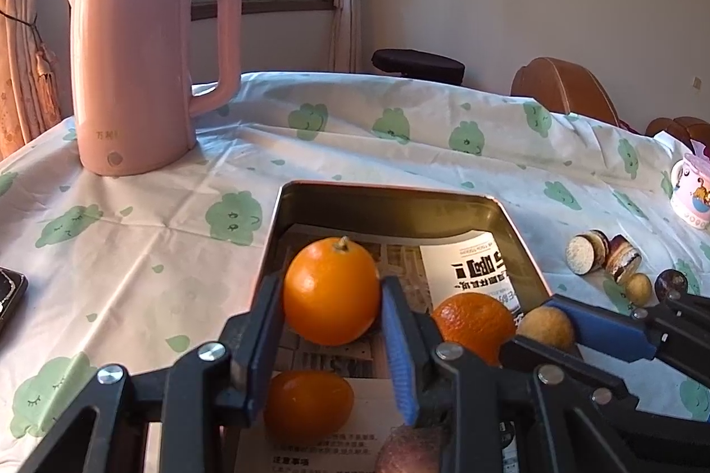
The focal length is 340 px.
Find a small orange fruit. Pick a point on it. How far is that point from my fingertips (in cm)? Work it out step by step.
Where the fingertips would meet: at (330, 289), depth ≈ 13.1 cm
Small orange fruit: at (332, 285), depth ≈ 10.7 cm
Ahead = object depth - fingertip depth = 10.7 - 13.1 = -2.4 cm
Right of the fingertips ≈ 0.1 cm
Down from the fingertips ≈ -0.8 cm
Straight-line distance = sqrt(ahead^2 + right^2 + down^2) = sqrt((-2.4)^2 + 0.1^2 + (-0.8)^2) = 2.5 cm
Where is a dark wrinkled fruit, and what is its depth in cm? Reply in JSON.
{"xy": [407, 468], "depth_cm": 8.5}
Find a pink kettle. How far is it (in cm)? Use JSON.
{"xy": [132, 52], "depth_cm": 25.4}
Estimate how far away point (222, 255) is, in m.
0.22
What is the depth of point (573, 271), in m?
0.22
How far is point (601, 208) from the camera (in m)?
0.30
